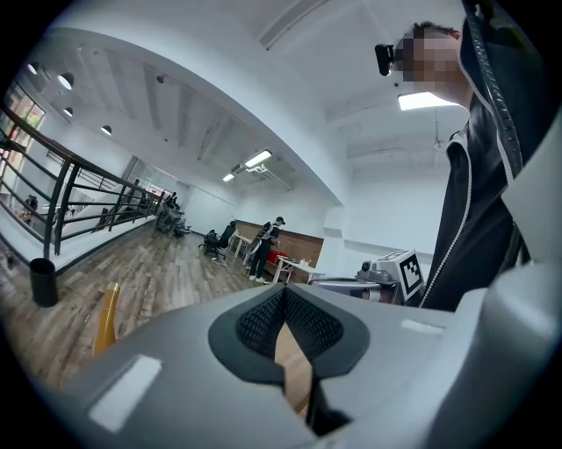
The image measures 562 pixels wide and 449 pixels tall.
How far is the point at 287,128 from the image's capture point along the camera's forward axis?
146.2 cm

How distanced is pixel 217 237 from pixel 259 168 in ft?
7.942

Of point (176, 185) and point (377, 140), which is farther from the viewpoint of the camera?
point (176, 185)

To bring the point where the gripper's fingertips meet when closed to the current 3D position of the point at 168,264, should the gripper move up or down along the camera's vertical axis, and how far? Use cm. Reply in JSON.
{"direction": "down", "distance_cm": 71.1}

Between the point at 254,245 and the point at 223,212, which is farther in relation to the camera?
the point at 223,212

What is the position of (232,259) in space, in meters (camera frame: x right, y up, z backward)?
(-1.629, -1.283, -3.996)

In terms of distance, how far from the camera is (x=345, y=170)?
2.488 metres

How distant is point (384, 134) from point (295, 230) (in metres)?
2.891

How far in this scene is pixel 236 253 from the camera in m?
4.439

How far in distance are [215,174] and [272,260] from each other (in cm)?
483.5

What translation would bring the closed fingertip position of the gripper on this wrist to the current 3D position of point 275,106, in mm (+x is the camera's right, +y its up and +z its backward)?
(-102, 1440, -1214)

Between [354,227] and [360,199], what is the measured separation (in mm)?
596

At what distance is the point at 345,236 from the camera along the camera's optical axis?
2391 mm

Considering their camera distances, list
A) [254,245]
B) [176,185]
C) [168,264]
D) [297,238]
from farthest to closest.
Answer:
[176,185], [297,238], [254,245], [168,264]

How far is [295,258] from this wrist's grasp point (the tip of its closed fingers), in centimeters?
331.2

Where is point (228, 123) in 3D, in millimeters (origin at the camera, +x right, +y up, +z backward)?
(-1408, 2509, -2844)

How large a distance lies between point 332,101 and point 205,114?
10.452 feet

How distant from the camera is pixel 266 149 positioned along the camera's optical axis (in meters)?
2.817

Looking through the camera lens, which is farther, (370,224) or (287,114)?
(370,224)

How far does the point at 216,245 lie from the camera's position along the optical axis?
11.910 ft

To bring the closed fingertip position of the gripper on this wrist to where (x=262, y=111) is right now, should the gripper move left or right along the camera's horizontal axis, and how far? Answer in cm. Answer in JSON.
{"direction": "left", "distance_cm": 22.9}

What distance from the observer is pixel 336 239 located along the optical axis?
8.312ft

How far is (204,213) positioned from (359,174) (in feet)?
19.176

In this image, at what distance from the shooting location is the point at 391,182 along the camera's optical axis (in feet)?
6.750

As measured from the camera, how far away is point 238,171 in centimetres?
417.2

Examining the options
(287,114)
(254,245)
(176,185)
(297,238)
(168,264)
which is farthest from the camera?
(176,185)

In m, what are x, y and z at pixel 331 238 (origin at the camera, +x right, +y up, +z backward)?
(1.006, -0.389, -2.628)
